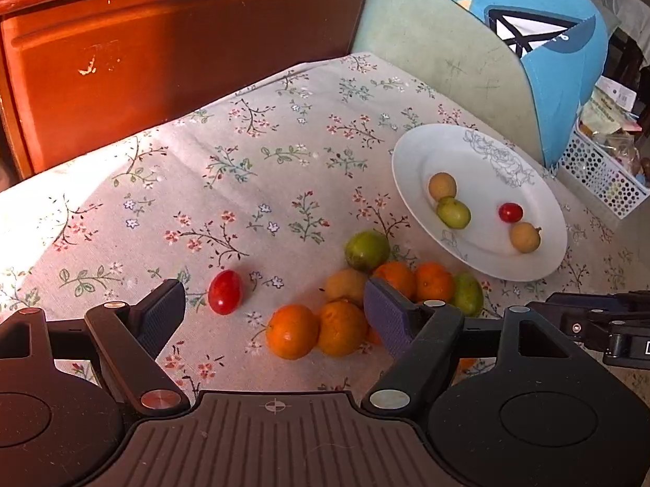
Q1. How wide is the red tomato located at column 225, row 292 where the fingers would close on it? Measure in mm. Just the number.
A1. 27

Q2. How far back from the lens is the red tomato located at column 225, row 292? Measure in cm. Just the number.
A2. 23

